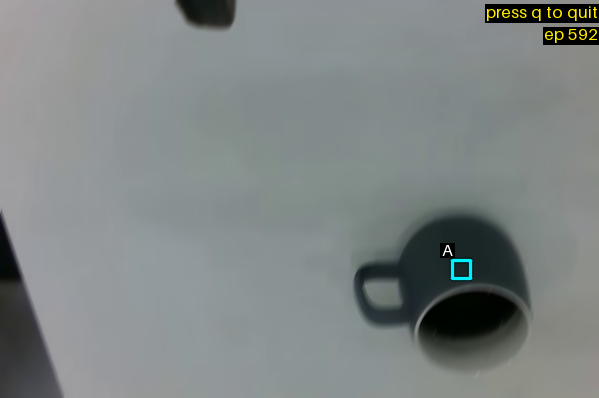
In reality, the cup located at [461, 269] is 9.0 centimetres wide.
